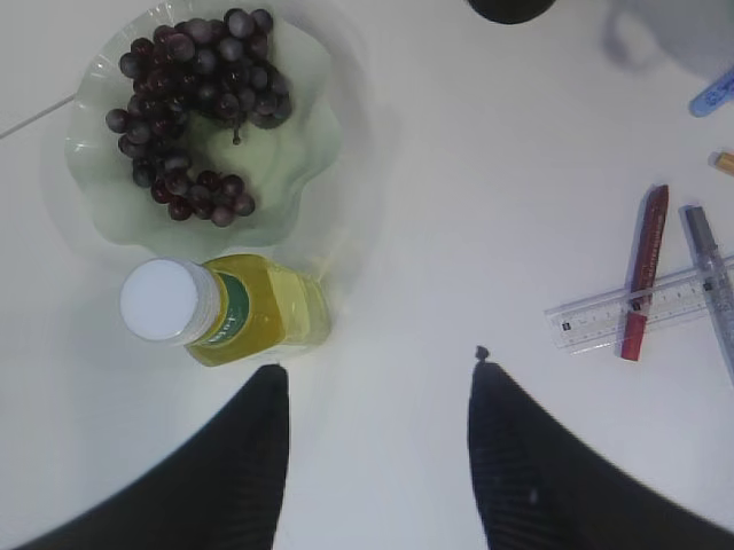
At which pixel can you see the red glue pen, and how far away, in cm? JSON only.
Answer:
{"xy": [642, 269], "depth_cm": 41.2}

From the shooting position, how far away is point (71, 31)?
20.85 inches

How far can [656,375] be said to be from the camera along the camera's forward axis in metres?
0.41

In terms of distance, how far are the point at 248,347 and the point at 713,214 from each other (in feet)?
1.14

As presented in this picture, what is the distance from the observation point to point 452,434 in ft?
1.39

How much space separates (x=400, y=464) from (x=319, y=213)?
20.7cm

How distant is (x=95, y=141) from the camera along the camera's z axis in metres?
0.46

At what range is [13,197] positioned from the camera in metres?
0.51

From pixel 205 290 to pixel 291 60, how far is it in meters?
0.26

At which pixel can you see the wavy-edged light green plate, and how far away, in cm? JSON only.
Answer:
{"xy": [321, 138], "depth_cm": 43.7}

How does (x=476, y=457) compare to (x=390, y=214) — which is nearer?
(x=476, y=457)

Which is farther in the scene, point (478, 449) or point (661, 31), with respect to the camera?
point (661, 31)

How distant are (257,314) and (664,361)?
29.3 centimetres

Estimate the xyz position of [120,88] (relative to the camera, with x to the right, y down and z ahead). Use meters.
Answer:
(-0.201, -0.136, 0.462)

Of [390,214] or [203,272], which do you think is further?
[390,214]

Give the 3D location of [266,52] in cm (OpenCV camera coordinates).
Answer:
(-7.9, -15.8, 43.9)

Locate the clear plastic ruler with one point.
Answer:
[654,316]

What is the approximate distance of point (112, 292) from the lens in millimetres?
485

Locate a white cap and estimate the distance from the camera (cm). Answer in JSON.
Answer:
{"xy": [212, 316], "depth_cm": 27.0}

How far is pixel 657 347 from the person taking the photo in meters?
0.41

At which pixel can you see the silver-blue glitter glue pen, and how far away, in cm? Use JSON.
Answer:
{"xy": [711, 269], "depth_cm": 40.6}

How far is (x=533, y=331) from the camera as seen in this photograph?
16.76 inches
